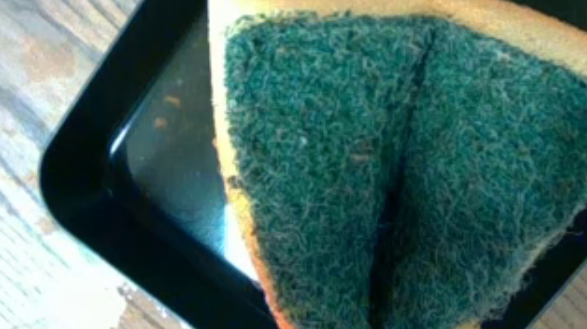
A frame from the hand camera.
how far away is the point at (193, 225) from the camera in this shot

28.0 centimeters

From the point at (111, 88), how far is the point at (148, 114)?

2.6 centimeters

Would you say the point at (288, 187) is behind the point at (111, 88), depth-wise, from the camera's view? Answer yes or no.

no

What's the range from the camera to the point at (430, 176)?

7.1 centimeters

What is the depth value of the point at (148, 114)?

27.6 centimeters

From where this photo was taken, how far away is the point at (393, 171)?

7.2 centimeters

